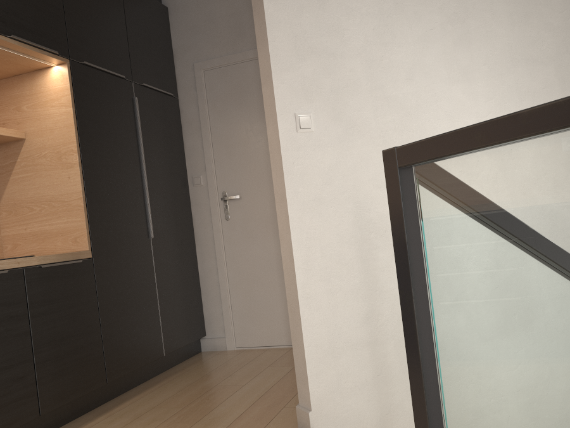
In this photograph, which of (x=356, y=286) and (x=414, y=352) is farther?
(x=356, y=286)

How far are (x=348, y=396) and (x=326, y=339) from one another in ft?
0.86

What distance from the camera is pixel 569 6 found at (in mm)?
3137

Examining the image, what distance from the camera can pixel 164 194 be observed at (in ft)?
12.6

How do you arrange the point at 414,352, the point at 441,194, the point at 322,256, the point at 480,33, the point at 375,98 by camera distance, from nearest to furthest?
the point at 441,194, the point at 414,352, the point at 322,256, the point at 375,98, the point at 480,33

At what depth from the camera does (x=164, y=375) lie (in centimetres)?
356

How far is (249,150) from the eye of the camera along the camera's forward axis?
4044 mm

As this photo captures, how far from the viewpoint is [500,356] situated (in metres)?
1.12

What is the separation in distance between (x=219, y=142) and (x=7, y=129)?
149cm

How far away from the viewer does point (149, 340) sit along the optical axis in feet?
11.4

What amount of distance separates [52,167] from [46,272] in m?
0.68

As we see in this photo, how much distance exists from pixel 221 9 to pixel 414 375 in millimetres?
3427

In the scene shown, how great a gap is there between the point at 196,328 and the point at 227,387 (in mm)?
994

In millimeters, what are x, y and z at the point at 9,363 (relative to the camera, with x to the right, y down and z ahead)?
(-1207, 651, 2433)

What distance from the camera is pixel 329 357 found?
2313 millimetres

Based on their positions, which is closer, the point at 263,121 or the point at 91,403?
the point at 91,403

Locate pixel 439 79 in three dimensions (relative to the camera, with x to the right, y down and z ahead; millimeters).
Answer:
(731, -636, 2684)

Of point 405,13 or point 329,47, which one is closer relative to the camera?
point 329,47

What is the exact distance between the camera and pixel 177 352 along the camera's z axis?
12.6 feet

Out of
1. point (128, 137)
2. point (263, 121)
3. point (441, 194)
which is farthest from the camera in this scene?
point (263, 121)

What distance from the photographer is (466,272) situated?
1185mm

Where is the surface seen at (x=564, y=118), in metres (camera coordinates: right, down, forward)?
(0.46, -0.16, 0.93)

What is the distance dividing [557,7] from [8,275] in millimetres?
3111
